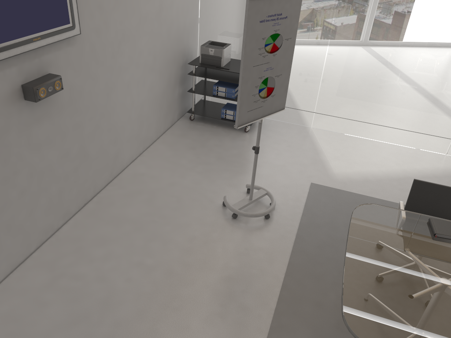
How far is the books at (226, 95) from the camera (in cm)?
554.1
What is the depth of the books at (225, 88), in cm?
550.4
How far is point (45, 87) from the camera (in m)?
2.913
